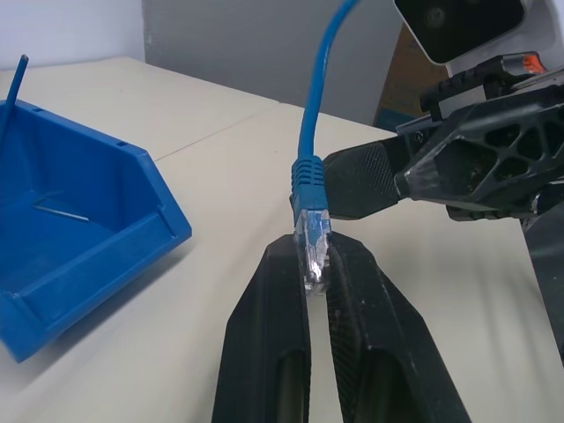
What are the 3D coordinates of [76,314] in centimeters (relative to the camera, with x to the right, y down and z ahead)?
(-10.6, 5.2, 17.6)

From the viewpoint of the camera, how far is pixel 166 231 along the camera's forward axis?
0.229 m

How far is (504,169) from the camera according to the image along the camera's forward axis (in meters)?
0.097

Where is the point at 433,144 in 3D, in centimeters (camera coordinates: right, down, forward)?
(4.2, -1.9, 9.7)

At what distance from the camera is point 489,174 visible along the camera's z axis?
0.314 ft

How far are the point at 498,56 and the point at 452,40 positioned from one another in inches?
1.07

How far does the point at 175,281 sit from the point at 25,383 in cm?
9.5

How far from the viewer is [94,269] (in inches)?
7.35

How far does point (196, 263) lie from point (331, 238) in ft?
0.617

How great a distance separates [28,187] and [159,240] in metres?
0.162

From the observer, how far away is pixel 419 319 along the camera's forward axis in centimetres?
6.6

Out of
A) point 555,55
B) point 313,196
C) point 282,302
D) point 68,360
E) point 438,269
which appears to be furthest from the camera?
point 438,269

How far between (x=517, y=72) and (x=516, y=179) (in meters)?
0.038

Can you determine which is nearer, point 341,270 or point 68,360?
point 341,270

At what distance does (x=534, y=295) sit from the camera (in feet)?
0.931

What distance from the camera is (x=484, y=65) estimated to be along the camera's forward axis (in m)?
0.114

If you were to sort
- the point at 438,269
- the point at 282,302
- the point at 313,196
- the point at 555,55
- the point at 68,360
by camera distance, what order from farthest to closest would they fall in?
the point at 438,269, the point at 68,360, the point at 555,55, the point at 313,196, the point at 282,302

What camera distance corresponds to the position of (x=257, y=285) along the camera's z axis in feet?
0.233

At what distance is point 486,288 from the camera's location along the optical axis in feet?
0.923

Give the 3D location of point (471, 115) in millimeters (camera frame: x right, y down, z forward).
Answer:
(52, -27, 94)

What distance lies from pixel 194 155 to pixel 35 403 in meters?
0.298

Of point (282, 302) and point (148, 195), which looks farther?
point (148, 195)

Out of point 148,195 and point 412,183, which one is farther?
point 148,195
